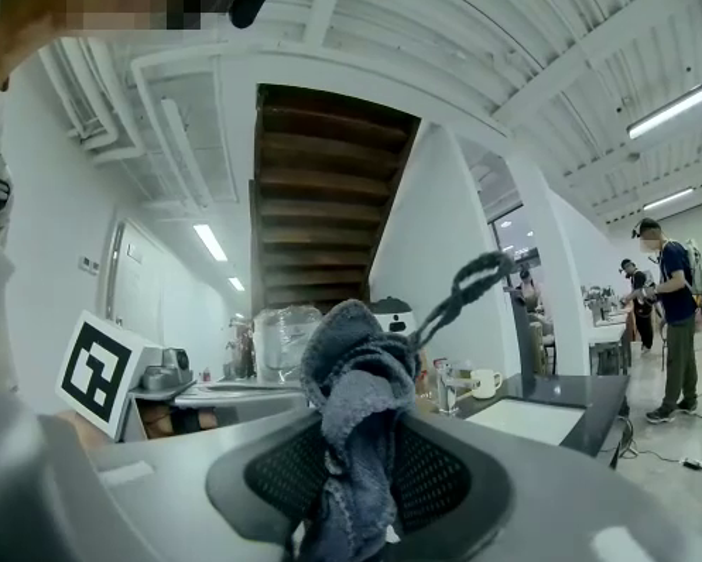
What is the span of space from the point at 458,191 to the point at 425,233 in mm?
440

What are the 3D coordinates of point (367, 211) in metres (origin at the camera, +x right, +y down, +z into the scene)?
(0.163, -0.697, 2.084)

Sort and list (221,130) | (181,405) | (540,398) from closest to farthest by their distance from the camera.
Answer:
(181,405), (540,398), (221,130)

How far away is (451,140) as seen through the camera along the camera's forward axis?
1.423m

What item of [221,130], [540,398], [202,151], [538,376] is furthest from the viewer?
[202,151]

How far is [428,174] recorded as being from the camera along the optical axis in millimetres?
1654

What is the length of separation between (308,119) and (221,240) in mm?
2263

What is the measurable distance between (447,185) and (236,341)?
17.448ft

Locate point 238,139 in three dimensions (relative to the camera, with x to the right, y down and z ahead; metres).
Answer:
(-0.873, -1.102, 1.415)

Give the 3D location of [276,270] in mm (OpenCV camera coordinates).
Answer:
(-838, -125, 2347)

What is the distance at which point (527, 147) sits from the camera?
1.546m

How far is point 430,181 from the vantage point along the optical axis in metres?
1.642

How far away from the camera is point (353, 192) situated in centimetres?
189.5

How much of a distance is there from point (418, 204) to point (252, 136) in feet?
4.773

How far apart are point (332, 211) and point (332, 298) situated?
1.110 m

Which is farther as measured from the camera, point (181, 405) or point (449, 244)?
point (449, 244)

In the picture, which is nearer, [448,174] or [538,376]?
[538,376]

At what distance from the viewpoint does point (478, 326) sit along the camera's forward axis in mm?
1219

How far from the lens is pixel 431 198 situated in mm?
1635

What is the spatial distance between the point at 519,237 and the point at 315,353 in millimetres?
7595

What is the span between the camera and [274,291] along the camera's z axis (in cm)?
245.8

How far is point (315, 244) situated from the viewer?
7.339 ft

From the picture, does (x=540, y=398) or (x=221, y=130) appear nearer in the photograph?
(x=540, y=398)
